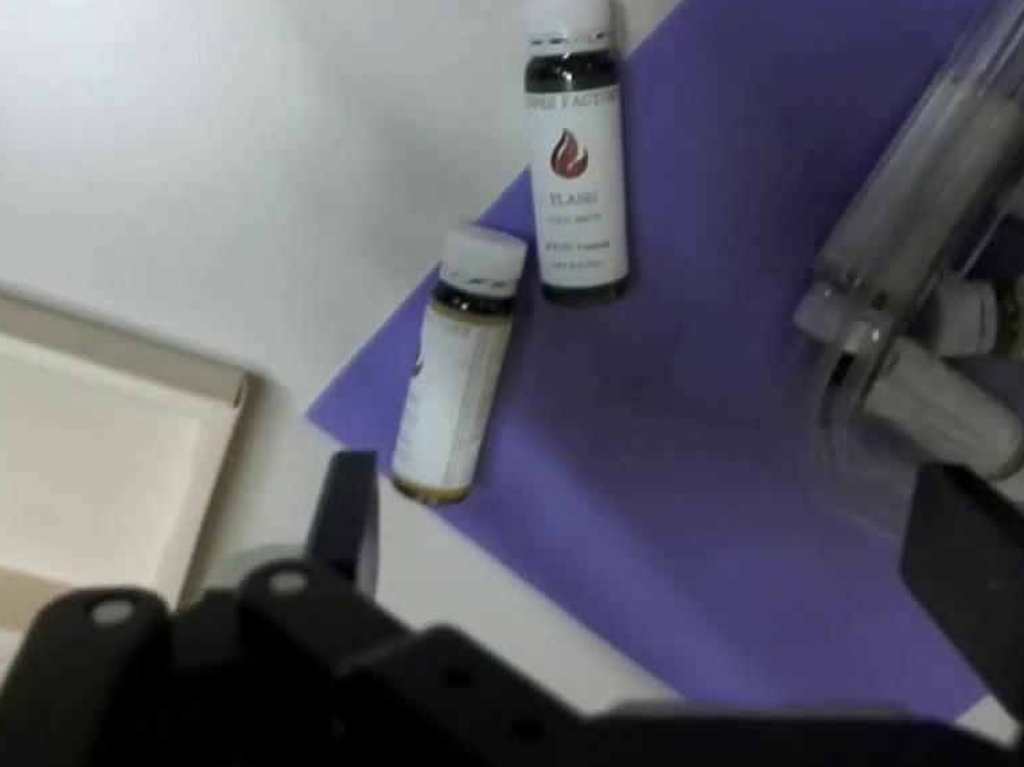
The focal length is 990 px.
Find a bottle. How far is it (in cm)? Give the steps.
Location: (569, 16)
Edge pixels: (531, 150), (621, 145)
Apparent size = √((621 − 531)² + (150 − 145)²) = 90 px
Actual size ≈ 2.4 cm
Distance from the camera = focal length × actual size ÷ apparent size = 990 × 2.4 ÷ 90 = 26.4 cm
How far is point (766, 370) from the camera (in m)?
0.303
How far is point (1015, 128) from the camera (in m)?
0.247
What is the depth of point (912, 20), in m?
0.266
